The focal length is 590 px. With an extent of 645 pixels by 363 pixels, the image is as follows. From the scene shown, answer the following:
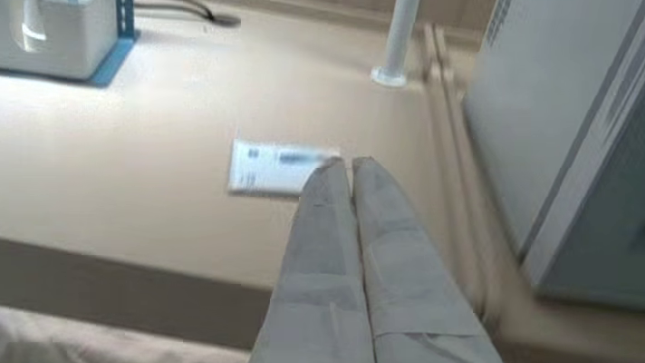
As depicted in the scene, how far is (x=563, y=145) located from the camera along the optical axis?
527 millimetres

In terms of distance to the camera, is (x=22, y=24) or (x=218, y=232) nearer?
(x=218, y=232)

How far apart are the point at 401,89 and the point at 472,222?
34.6cm

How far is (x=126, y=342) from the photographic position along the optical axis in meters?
0.80

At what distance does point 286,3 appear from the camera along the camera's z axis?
3.508ft

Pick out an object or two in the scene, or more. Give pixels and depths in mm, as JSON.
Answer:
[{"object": "mini fridge", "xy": [589, 77], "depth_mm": 500}, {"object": "small white packet", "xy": [274, 167], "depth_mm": 653}]

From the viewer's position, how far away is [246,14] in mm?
1035

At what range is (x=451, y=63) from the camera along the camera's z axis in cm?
98.1

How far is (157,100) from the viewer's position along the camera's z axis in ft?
2.44

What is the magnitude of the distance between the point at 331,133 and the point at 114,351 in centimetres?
42.4

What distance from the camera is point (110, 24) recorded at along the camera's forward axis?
2.625 ft

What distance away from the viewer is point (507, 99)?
26.68 inches

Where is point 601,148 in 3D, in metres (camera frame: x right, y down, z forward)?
(0.215, -0.025, 0.466)

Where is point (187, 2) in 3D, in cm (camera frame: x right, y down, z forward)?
(-23.5, -30.7, 102.1)

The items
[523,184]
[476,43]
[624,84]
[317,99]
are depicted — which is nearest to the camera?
[624,84]

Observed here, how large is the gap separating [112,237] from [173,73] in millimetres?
353

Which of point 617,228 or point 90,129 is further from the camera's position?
point 90,129

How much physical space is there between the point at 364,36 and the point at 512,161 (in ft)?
1.59
